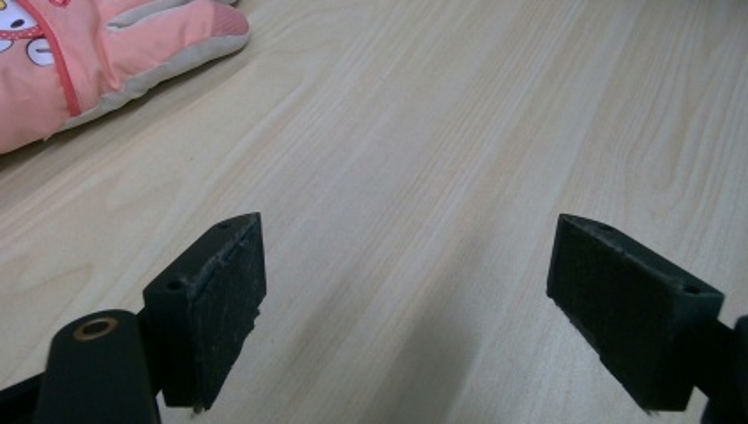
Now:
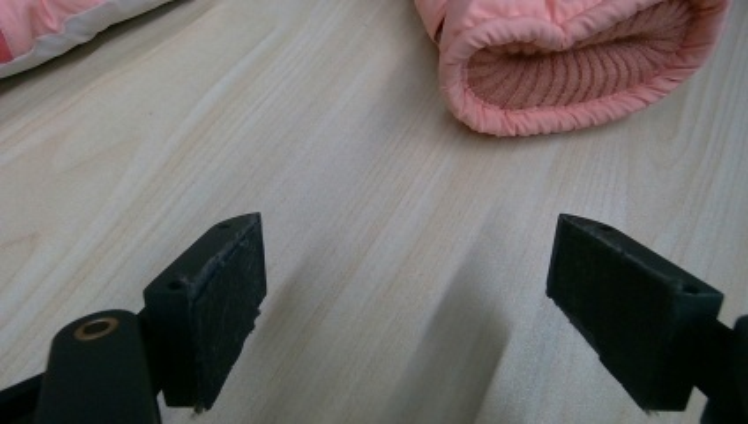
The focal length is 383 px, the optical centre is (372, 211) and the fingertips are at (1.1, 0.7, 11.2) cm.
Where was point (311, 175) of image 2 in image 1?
[331, 216]
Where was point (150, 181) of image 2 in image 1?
[189, 219]
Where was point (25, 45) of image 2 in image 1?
[92, 102]
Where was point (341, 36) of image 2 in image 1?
[360, 90]
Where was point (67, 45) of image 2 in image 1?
[124, 100]
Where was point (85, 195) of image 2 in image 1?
[133, 231]
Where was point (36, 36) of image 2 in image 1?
[101, 94]
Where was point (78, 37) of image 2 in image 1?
[134, 94]
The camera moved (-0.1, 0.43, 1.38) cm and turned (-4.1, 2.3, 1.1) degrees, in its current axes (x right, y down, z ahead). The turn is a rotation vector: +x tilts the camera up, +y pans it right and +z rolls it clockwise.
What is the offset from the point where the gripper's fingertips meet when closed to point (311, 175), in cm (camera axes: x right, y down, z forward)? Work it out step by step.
In image 1: (331, 216)
Lens distortion: small
Corrected for the turn = (331, 216) rotated by (4.1, -2.3, -1.1) degrees = (315, 189)
Disparity in y = 189 - 175 = 14 px
Pixels from centre = 189 - 211 = -22 px
Depth = (focal length * move down - pixels from centre * move ahead) / disparity = (383 * 0.43 - (-22) * 1.38) / 14 = (164.69 - (-30.36)) / 14 = 195.05 / 14 = 13.9 cm
Right of the camera = (x - centre x) * depth / focal length = (311 - 372) * 13.9 / 383 = -2.2 cm
Down from the camera = (y - centre y) * depth / focal length = (175 - 211) * 13.9 / 383 = -1.3 cm
Offset = (right, down, depth) - fingertips = (-2.2, -1.3, 13.9) - (1.1, 0.7, 11.2) = (-3.3, -2.0, 2.7) cm
Would the fingertips close on that exact spot? no
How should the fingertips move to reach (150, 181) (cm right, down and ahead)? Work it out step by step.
In image 1: (189, 219)
Lens distortion: small
Corrected for the turn = (189, 219) rotated by (4.1, -2.3, -1.1) degrees = (170, 195)
Disparity in x = 170 - 150 = 20 px
Pixels from centre = 170 - 372 = -202 px
Depth = (focal length * move right - pixels from centre * move ahead) / disparity = (383 * (-0.1) - (-202) * 1.38) / 20 = (-38.3 - (-278.76)) / 20 = 240.46 / 20 = 12.0 cm
Right of the camera = (x - centre x) * depth / focal length = (150 - 372) * 12.0 / 383 = -7.0 cm
Down from the camera = (y - centre y) * depth / focal length = (181 - 211) * 12.0 / 383 = -0.9 cm
Offset = (right, down, depth) - fingertips = (-7.0, -0.9, 12.0) - (1.1, 0.7, 11.2) = (-8.1, -1.6, 0.8) cm
Would the fingertips close on that exact spot? no
